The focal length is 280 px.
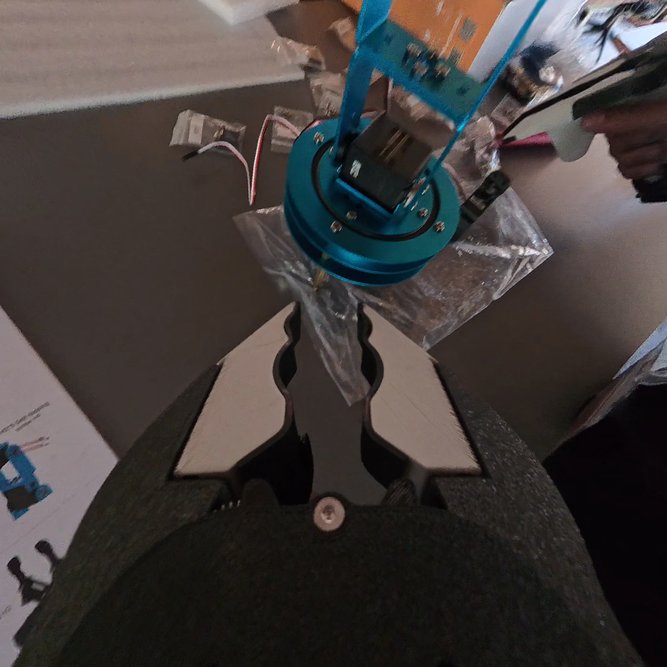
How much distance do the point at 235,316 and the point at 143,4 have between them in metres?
0.364

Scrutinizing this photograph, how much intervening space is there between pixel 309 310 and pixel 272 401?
152 millimetres

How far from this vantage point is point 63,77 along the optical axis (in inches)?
9.59

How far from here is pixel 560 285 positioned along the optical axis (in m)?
0.300

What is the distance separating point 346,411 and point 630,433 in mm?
248

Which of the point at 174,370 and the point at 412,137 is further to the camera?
the point at 174,370

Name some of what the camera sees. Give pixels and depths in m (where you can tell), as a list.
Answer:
- instruction sheet [36,433]: 0.165 m
- crinkled clear plastic bag [451,288]

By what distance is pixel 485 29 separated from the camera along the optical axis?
305 mm

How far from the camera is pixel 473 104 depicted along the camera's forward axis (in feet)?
0.373

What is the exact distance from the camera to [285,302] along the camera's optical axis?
0.226 meters

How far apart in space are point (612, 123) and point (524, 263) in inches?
5.58

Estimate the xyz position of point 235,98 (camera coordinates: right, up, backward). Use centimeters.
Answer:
(-10.1, 24.0, -28.6)

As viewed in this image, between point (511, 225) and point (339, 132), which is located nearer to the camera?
point (339, 132)

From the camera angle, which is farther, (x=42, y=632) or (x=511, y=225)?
(x=511, y=225)

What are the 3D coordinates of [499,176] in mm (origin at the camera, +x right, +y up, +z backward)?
(146, 138, -246)

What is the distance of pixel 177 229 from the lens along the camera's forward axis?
0.743 feet

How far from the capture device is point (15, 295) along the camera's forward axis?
0.611 ft

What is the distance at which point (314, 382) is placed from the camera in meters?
0.211
